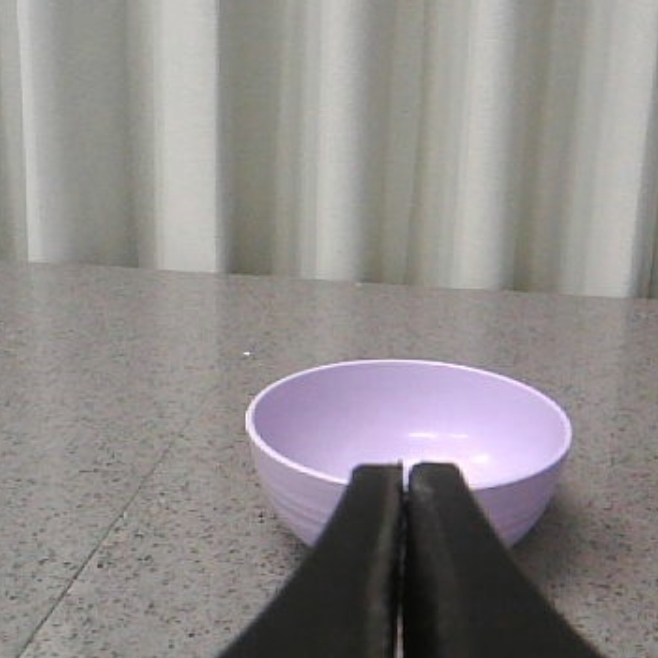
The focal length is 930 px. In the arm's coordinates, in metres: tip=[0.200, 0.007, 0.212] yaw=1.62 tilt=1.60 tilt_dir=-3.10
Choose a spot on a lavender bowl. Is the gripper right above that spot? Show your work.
Lavender bowl: pixel (409, 420)
Spot straight below the gripper: below the picture
Offset right in the picture ≈ 0.010 m
Offset up in the picture ≈ 0.288 m
Picture right, in the arm's axes = (cos(yaw), sin(yaw)) = (cos(1.62), sin(1.62)) = (-0.049, 0.999)
Picture up, in the arm's axes = (-sin(yaw), cos(yaw)) = (-0.999, -0.049)
Move = offset right × picture right + offset up × picture up = 0.010 × (-0.049, 0.999) + 0.288 × (-0.999, -0.049) = (-0.288, -0.004) m
New position = tip + move = (0.200, 0.007) + (-0.288, -0.004) = (-0.088, 0.003) m
Length of the move = √((-0.288)² + (-0.004)²) = 0.288 m
Lined up (within 0.02 m)? 0.288 ≥ 0.02, so no
